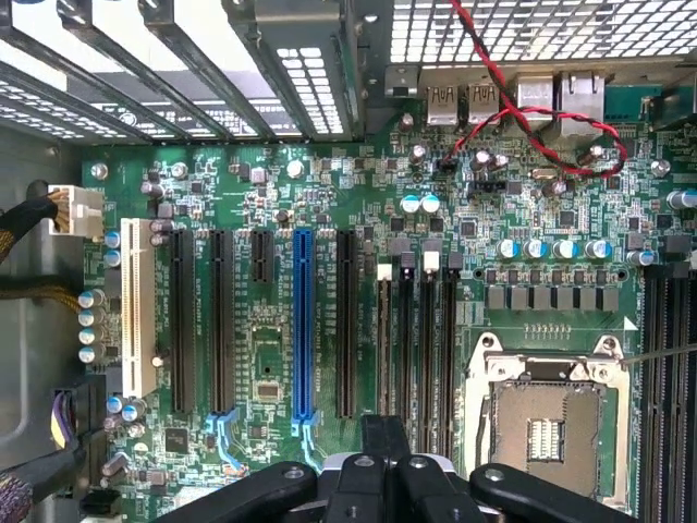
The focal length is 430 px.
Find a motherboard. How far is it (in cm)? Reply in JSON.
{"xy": [286, 291], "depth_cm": 21.2}
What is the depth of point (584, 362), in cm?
19.9
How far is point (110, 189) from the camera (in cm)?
21.6
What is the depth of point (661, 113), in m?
0.19
